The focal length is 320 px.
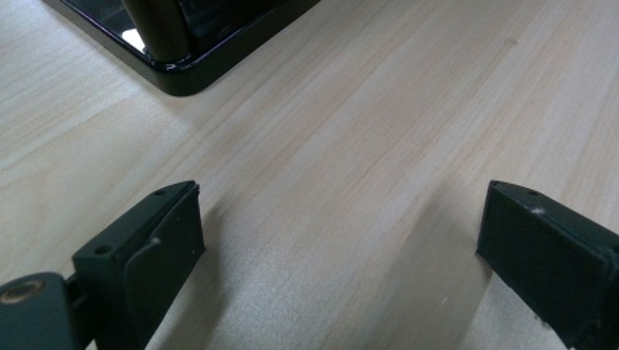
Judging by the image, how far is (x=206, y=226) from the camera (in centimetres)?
10.4

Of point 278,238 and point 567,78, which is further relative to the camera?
point 567,78

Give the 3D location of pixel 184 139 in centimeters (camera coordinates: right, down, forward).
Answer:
(-4.7, -1.4, 12.0)

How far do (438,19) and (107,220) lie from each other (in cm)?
16.6

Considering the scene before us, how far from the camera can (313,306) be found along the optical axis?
0.307 ft

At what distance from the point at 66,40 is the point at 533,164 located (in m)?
0.204

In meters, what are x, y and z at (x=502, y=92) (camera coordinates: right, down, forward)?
(0.081, -0.035, 0.133)

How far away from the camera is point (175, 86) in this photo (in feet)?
0.407

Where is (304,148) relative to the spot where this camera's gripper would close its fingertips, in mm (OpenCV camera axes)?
(-12, -18, 5)

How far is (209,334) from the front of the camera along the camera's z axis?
3.54 inches

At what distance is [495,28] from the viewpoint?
151mm

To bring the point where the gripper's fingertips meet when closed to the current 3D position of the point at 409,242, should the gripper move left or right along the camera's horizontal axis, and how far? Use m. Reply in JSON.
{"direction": "right", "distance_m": 0.023}

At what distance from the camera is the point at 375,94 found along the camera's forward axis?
0.131 m

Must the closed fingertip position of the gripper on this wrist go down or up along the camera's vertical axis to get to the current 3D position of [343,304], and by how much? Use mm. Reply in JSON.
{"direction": "down", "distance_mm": 31}

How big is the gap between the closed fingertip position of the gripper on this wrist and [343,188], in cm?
0.4

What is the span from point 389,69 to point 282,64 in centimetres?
4.6

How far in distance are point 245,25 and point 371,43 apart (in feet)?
0.186

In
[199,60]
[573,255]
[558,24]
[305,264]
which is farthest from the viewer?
[558,24]

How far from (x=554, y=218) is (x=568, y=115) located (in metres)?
0.087

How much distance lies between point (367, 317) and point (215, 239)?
53 millimetres

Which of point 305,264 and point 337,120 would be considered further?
point 337,120

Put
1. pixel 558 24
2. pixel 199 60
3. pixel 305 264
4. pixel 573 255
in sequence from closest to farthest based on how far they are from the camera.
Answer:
pixel 573 255
pixel 305 264
pixel 199 60
pixel 558 24

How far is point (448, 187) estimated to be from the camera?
0.112m

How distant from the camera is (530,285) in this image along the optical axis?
0.240ft

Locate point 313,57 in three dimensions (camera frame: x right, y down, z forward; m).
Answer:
(0.001, -0.052, 0.140)

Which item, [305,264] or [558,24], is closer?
[305,264]

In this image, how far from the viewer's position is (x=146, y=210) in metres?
0.071
